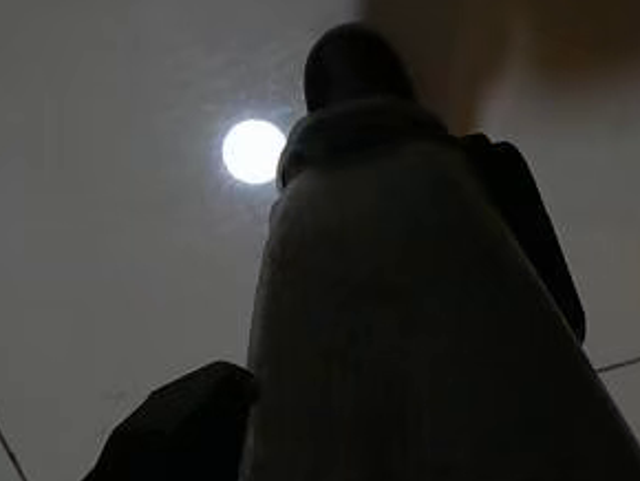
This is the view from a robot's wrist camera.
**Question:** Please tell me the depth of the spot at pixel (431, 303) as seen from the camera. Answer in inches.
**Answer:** 6.4 inches.

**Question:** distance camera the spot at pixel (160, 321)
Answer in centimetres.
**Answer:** 64.5 centimetres.

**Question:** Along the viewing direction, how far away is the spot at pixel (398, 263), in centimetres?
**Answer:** 17.1 centimetres.

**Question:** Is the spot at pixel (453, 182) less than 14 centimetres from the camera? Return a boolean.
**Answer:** False

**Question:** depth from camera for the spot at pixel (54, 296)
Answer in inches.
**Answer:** 25.3 inches.

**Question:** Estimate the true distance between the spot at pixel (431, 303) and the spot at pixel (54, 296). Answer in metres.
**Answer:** 0.519 metres.

